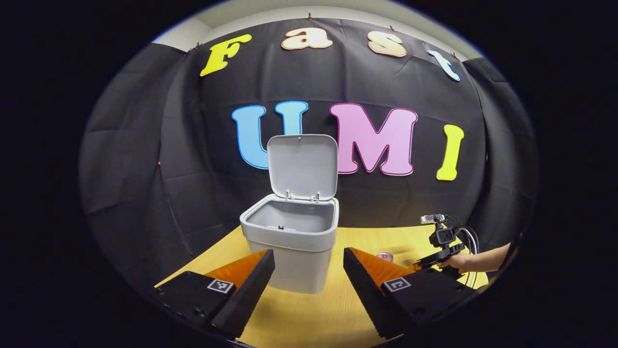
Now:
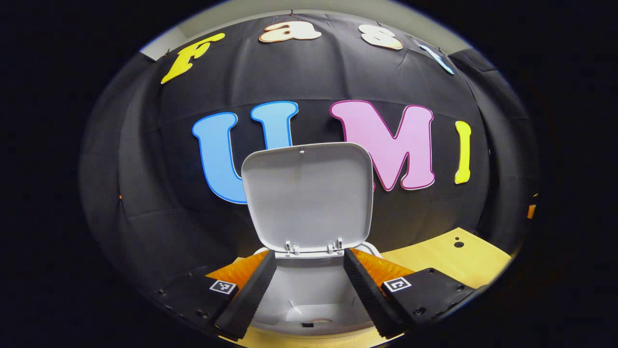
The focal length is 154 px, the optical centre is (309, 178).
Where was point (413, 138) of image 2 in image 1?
[394, 134]
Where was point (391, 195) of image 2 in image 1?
[372, 176]
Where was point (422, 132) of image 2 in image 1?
[404, 130]
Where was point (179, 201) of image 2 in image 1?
[213, 167]
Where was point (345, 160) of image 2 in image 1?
[324, 144]
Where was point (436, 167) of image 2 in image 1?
[417, 162]
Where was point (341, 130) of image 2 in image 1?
[337, 124]
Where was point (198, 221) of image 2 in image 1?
[226, 183]
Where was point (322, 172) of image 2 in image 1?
[309, 150]
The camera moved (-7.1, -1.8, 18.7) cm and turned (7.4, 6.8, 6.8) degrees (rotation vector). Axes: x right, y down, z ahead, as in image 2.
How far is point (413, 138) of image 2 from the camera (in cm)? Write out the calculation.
In image 1: (394, 134)
Lens distortion: too large to triangulate
Estimated depth ≈ 38.0 cm
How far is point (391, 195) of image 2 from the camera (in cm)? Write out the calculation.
In image 1: (372, 176)
Lens distortion: too large to triangulate
Estimated depth ≈ 43.3 cm
